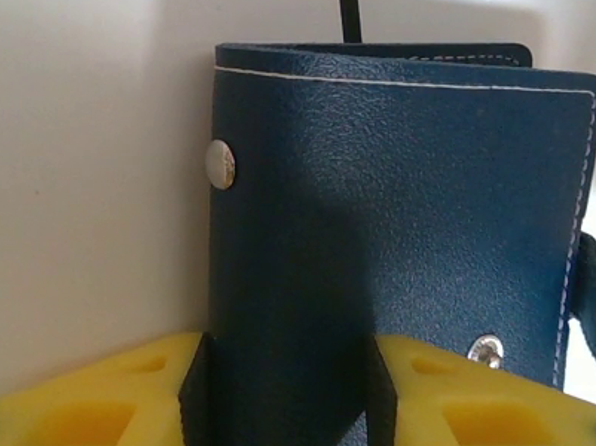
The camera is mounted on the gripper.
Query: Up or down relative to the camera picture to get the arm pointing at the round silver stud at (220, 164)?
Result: Up
